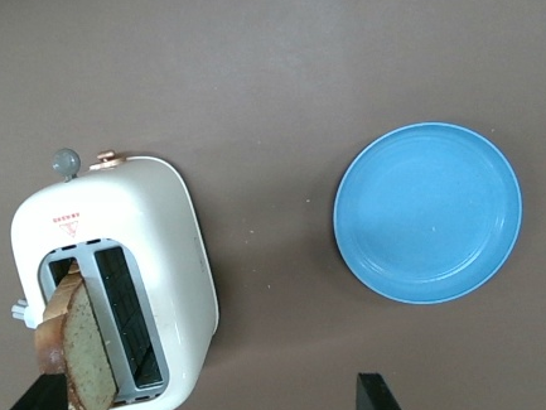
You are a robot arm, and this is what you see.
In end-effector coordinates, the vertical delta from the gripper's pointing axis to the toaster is 0.9 inches up.
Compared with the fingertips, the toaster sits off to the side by 3.6 inches to the left.
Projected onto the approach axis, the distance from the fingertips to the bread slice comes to 7.6 inches.
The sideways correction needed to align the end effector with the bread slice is 4.8 inches to the left.
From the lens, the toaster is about 15.8 inches away.
